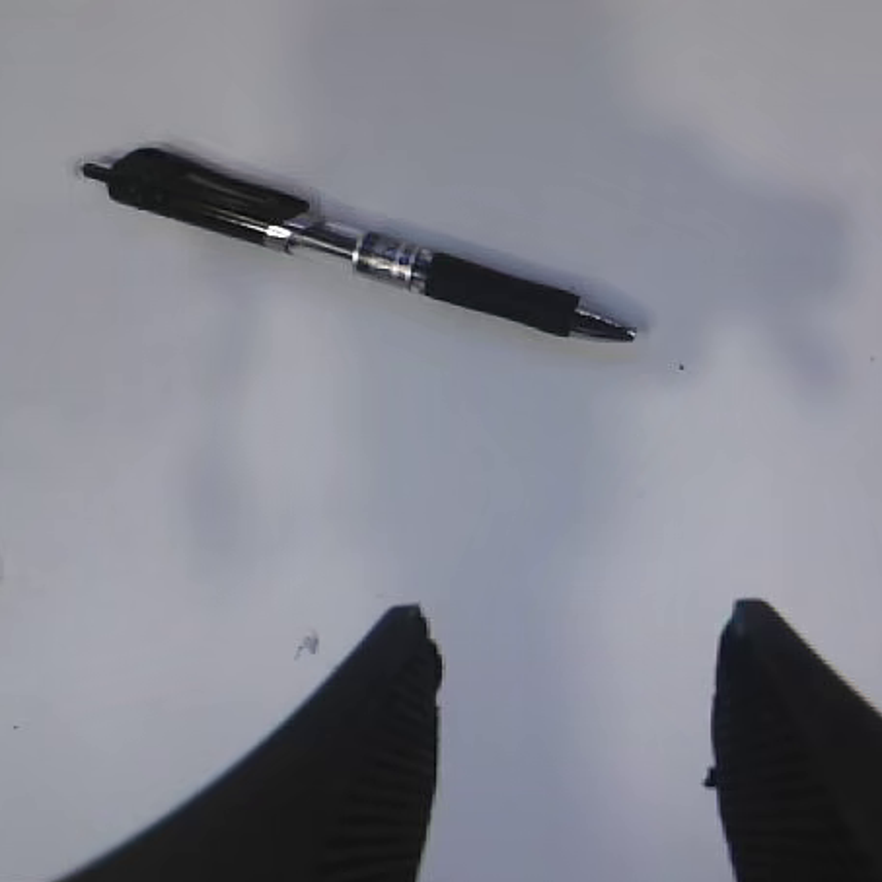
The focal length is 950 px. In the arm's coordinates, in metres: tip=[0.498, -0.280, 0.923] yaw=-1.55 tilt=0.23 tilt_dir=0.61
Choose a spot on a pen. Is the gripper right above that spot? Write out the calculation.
Pen: at (152, 180)
Going straight down, the gripper lands at: (624, 410)
Offset right in the picture ~ -0.121 m
Offset up in the picture ~ 0.058 m
Picture right, in the arm's axes = (cos(yaw), sin(yaw)) = (cos(-1.55), sin(-1.55)) = (0.021, -1.000)
Picture up, in the arm's axes = (-sin(yaw), cos(yaw)) = (1.000, 0.021)
Move = offset right * picture right + offset up * picture up = -0.121 * (0.021, -1.000) + 0.058 * (1.000, 0.021) = (0.055, 0.122) m
New position = tip + move = (0.498, -0.280) + (0.055, 0.122) = (0.553, -0.158) m
Distance to move = sqrt(0.055**2 + 0.122**2) = 0.134 m
Lined up (within 0.02 m)? 0.134 >= 0.02, so no
